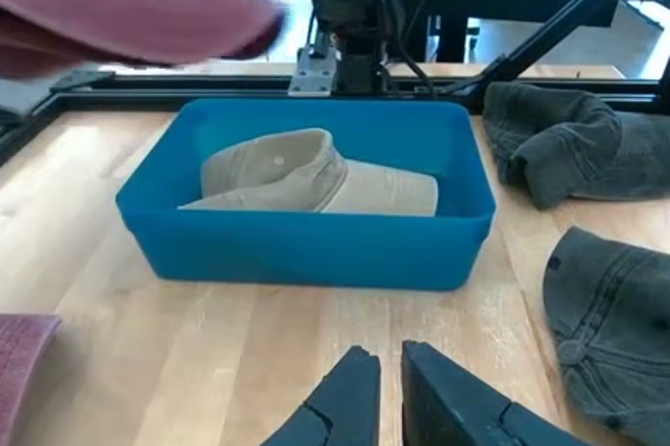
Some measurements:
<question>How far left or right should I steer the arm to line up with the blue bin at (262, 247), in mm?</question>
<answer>Measured sideways from the fingers, the position of the blue bin at (262, 247) is 61 mm left.</answer>
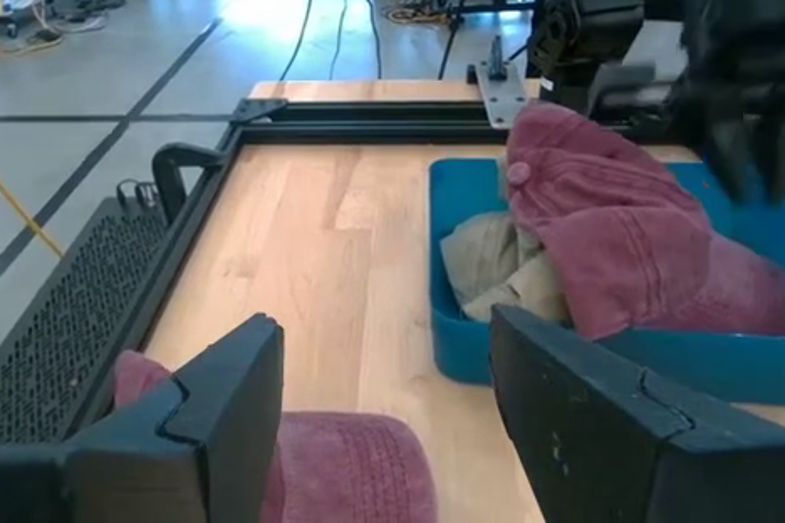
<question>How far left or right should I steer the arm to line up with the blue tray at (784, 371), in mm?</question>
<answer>Measured sideways from the fingers, the position of the blue tray at (784, 371) is 240 mm right.</answer>
